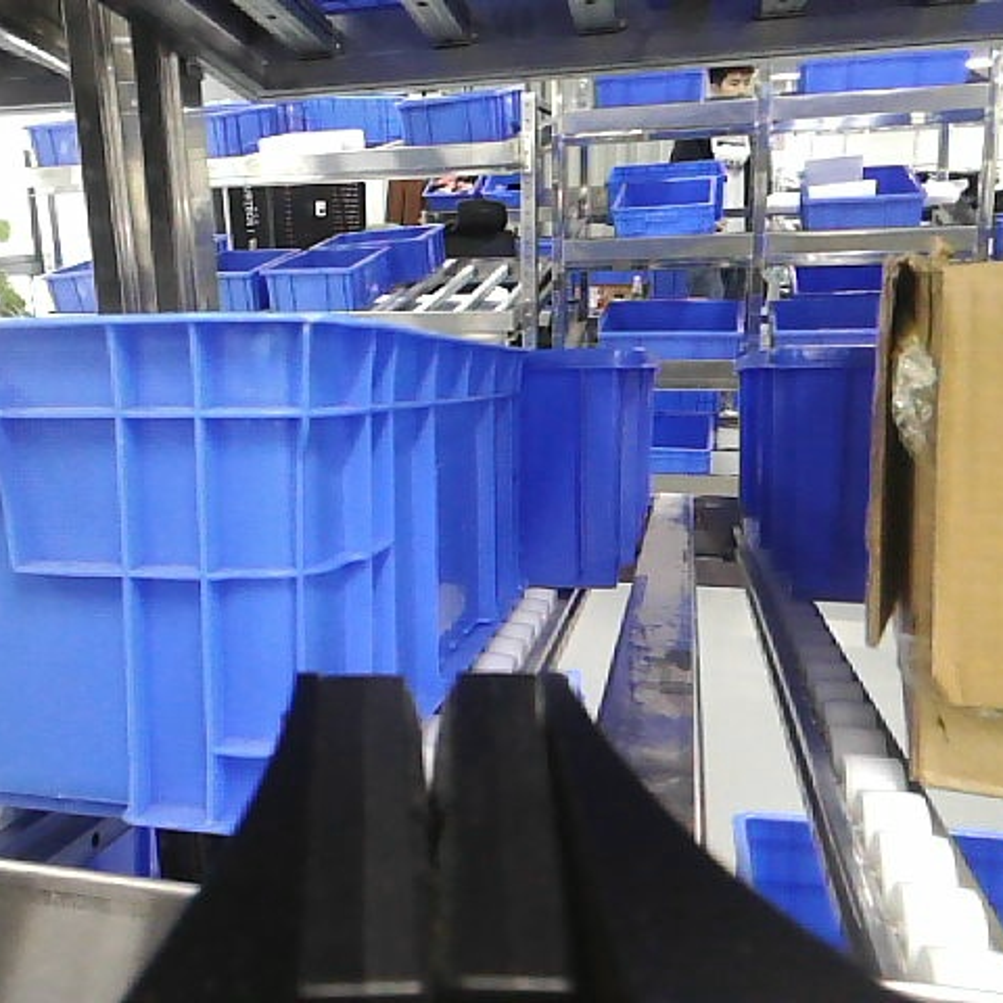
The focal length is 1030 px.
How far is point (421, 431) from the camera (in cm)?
44.3
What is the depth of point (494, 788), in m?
0.09
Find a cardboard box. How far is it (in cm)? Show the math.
Location: (983, 521)
Edge pixels: (982, 264), (982, 790)
Size in the image = 790 - 264 = 526 px
Actual size ≈ 19.8 cm
Depth = focal length · actual size / size in the image = 1030 · 19.8 / 526 = 38.8 cm
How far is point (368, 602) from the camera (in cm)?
36.7
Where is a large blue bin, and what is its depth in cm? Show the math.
Location: (63, 548)
Edge pixels: (142, 316), (142, 822)
Size in the image = 822 - 316 = 506 px
Actual size ≈ 16.7 cm
Depth = focal length · actual size / size in the image = 1030 · 16.7 / 506 = 34.0 cm
